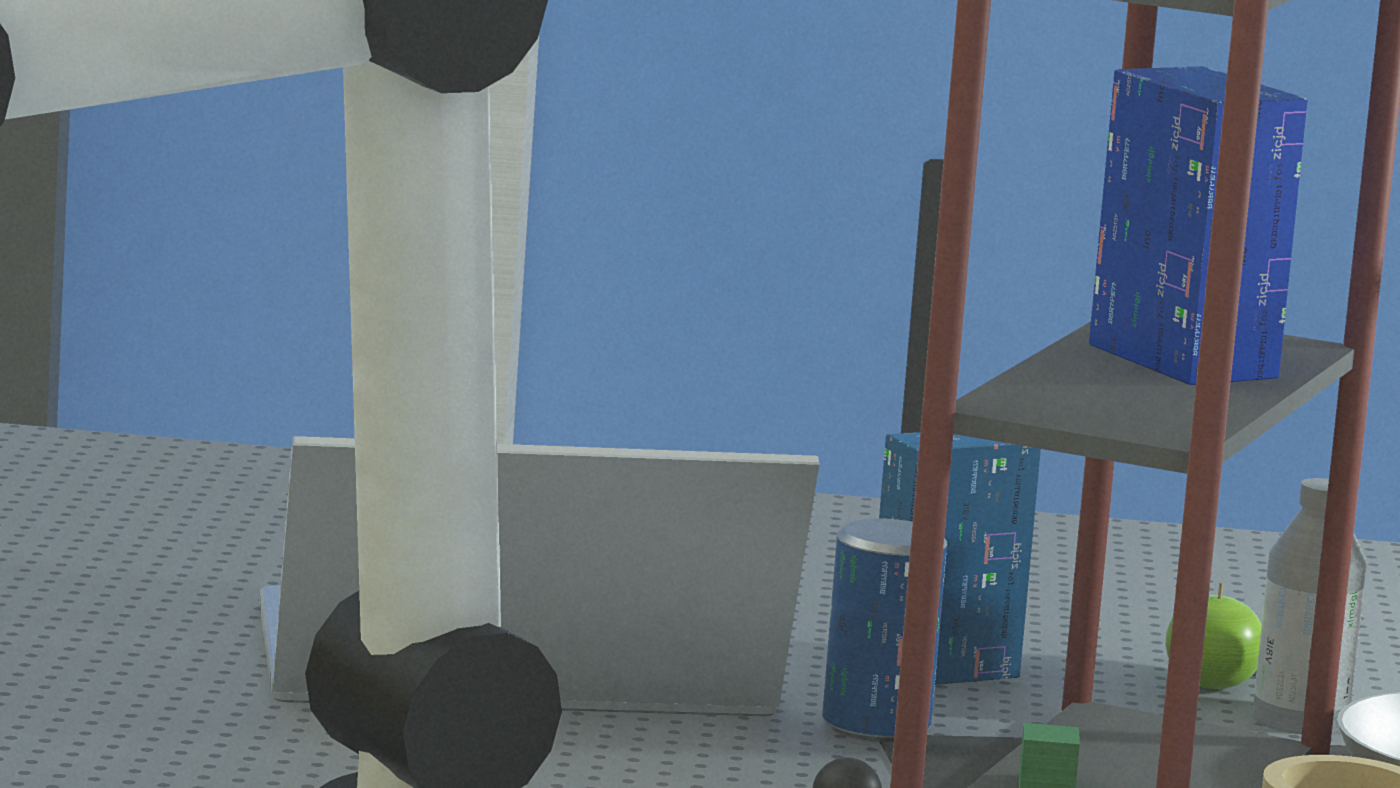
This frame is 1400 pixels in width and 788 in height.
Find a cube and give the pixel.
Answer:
[1049,756]

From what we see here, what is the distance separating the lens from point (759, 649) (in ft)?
9.41

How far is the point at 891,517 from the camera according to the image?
2969 mm

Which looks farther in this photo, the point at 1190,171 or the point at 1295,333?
the point at 1295,333

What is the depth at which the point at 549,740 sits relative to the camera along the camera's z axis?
2.56m

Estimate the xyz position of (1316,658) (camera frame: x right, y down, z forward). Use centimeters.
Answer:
(36.8, 15.8, 286.1)

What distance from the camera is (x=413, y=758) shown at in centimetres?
251.6

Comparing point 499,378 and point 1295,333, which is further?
point 1295,333

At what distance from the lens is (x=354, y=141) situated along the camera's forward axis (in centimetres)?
246.8

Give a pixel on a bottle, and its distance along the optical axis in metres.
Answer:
(1298,617), 2.927 metres

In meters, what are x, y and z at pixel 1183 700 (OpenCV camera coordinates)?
(0.259, 0.164, 2.566)

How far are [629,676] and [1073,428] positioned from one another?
41.0 centimetres

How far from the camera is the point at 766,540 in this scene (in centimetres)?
281.6

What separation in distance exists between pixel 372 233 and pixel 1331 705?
0.73 metres

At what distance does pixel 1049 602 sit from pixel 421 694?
0.78m

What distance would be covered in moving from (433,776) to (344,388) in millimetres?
2500

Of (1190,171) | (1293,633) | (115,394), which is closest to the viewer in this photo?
(1190,171)

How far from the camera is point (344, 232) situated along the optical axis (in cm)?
496.2

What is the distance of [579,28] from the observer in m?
5.02
